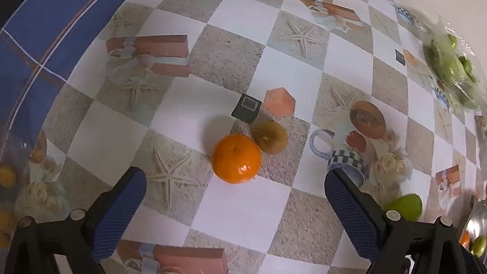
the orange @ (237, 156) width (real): 3.5 cm
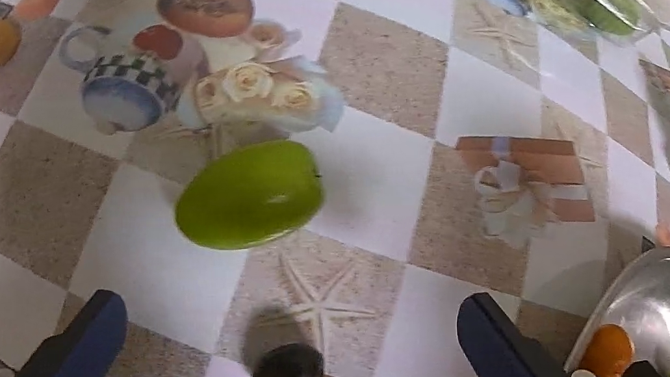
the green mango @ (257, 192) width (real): 3.5 cm
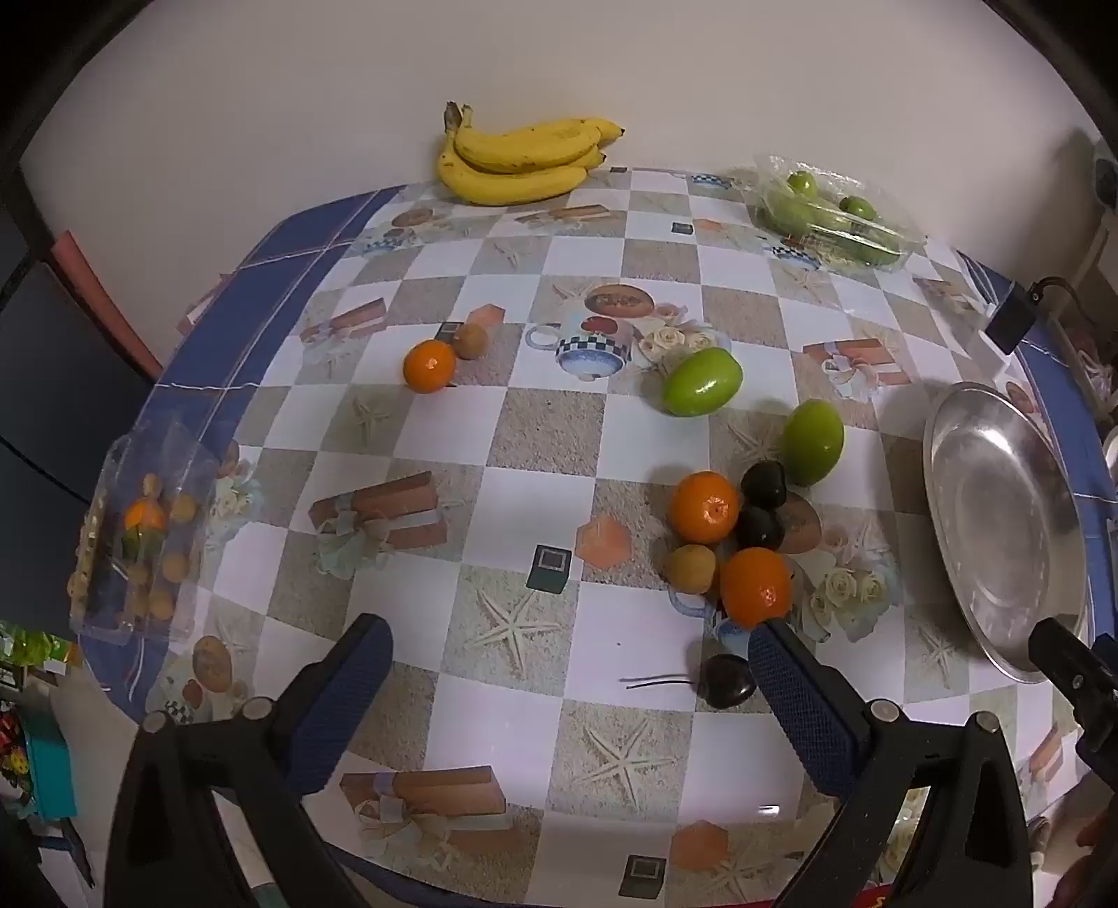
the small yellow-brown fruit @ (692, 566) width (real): 2.4 cm
